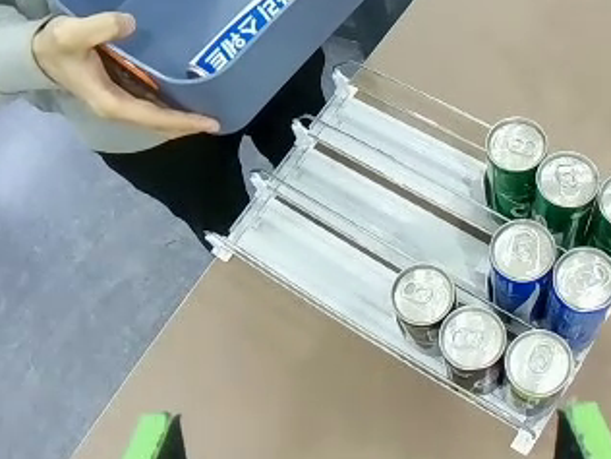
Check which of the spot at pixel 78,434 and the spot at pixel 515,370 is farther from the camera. spot at pixel 78,434
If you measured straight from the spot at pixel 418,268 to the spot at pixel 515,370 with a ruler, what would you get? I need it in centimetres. 11.4
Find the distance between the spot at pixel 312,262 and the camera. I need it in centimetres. 70.6
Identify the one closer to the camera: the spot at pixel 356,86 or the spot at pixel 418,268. spot at pixel 418,268
